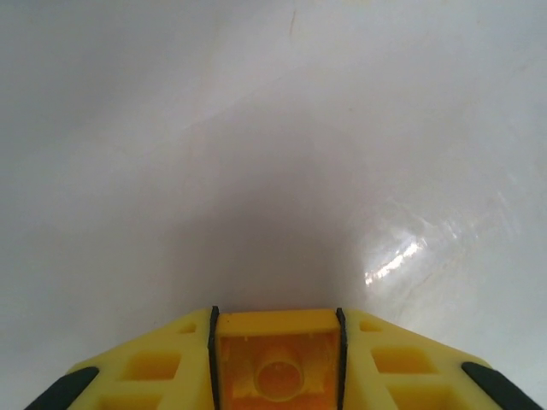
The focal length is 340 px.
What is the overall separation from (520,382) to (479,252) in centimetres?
4.8

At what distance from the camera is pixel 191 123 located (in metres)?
0.09

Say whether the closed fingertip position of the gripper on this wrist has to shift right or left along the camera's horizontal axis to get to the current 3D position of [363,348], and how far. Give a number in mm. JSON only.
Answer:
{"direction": "right", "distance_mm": 17}

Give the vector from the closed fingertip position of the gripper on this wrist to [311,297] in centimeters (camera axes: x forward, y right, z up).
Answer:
(0.7, 1.0, 0.7)

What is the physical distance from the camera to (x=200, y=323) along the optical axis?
8.3cm

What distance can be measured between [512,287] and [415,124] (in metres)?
0.06

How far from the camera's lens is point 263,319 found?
8.2 cm

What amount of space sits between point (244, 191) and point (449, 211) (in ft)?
0.20

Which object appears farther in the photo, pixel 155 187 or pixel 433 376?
pixel 155 187

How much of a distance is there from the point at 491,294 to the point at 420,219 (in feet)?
0.11

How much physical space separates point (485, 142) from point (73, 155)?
115 millimetres

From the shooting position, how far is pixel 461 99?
0.304 feet

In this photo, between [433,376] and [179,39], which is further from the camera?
[179,39]

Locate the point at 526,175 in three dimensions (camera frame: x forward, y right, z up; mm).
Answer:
(97, 74, 9)

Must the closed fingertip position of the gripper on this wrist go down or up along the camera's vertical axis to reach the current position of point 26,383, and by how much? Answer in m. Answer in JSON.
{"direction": "down", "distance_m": 0.019}

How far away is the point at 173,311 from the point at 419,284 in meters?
0.07

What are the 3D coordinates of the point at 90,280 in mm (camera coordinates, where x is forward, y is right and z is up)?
(96, -53, -22)

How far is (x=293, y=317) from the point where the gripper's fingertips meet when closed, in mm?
13

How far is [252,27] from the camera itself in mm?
87

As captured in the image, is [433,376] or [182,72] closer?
[433,376]

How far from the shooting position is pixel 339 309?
0.298ft

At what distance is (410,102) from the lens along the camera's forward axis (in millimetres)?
92

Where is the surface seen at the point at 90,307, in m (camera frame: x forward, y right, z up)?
(0.097, -0.054, -0.030)

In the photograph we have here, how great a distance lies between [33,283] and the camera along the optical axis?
0.312 ft

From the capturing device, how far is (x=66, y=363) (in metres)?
0.10
